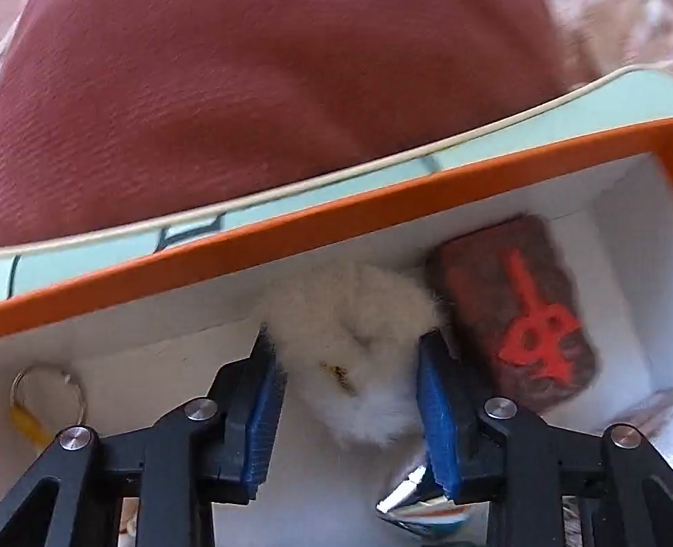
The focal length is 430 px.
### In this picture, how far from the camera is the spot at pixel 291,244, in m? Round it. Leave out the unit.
0.09

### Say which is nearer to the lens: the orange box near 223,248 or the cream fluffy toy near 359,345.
orange box

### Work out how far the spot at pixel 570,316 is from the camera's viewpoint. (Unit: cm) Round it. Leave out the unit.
11

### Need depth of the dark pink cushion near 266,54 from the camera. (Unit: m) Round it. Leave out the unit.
0.13

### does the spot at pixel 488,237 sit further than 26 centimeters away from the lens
no

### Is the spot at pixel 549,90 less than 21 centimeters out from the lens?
yes

